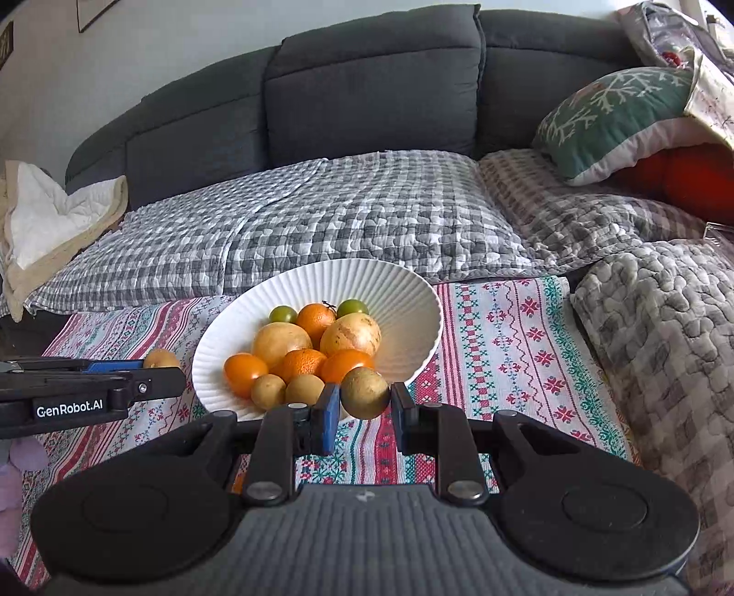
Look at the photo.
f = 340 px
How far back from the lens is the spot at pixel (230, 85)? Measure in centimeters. approximately 81.8 centimeters
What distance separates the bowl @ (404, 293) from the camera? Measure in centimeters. approximately 30.3 centimeters
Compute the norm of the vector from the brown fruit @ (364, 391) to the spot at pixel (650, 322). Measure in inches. approximately 8.9 inches
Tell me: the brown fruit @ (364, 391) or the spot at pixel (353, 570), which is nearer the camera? the spot at pixel (353, 570)
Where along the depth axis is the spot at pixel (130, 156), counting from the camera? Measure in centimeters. approximately 91.6 centimeters
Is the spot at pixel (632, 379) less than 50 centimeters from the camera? yes
